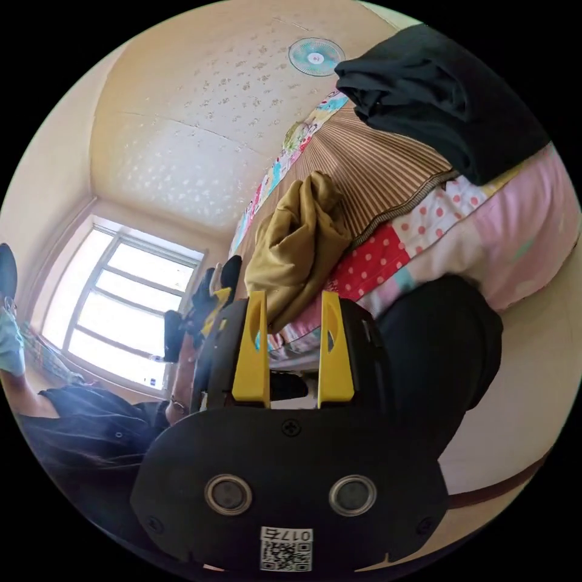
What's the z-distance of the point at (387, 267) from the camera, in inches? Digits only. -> 7.7
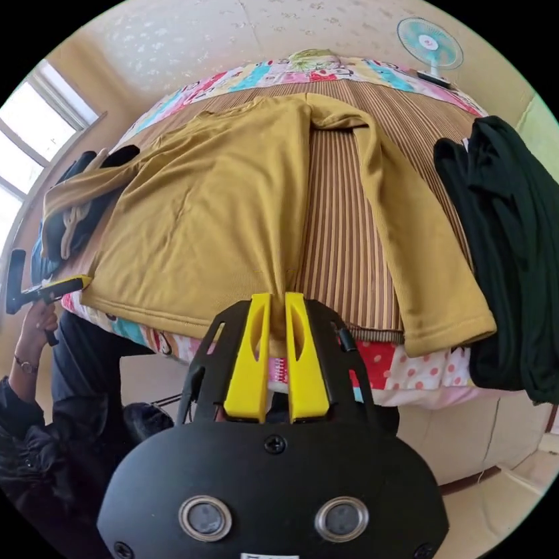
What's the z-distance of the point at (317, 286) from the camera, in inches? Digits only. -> 8.0
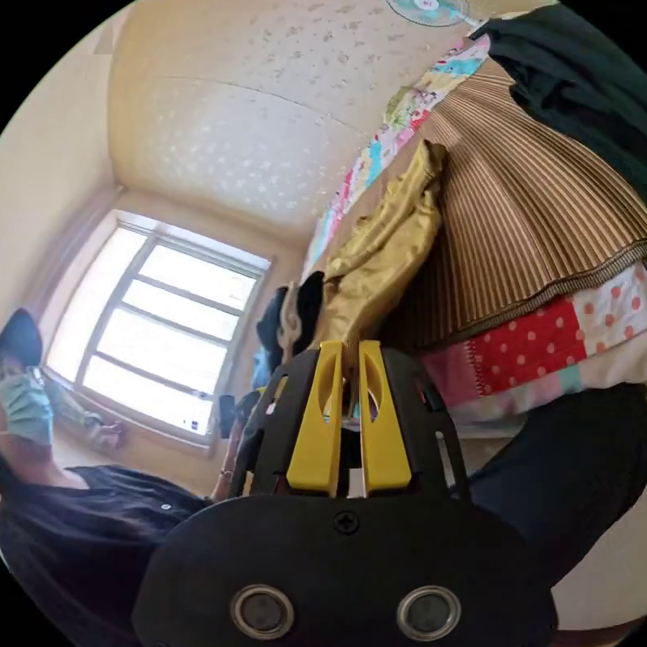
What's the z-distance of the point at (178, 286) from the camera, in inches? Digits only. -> 88.7
